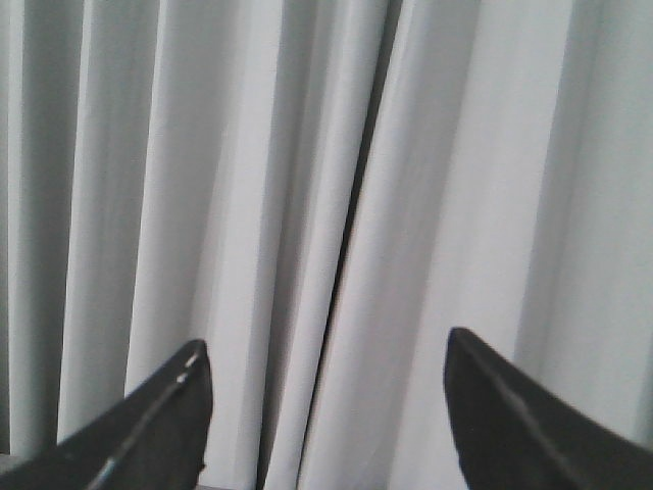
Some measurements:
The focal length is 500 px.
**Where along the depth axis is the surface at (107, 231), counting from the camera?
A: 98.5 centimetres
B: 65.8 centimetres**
B

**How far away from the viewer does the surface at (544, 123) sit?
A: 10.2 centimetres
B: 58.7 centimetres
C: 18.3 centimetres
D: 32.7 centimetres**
B

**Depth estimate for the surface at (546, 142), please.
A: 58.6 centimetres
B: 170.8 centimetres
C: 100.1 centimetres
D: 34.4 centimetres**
A

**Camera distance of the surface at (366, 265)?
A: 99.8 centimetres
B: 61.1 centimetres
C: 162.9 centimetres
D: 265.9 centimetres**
B

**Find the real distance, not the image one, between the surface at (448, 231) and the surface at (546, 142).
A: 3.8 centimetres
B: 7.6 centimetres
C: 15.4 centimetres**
C

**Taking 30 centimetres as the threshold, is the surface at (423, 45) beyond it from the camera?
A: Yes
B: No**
A

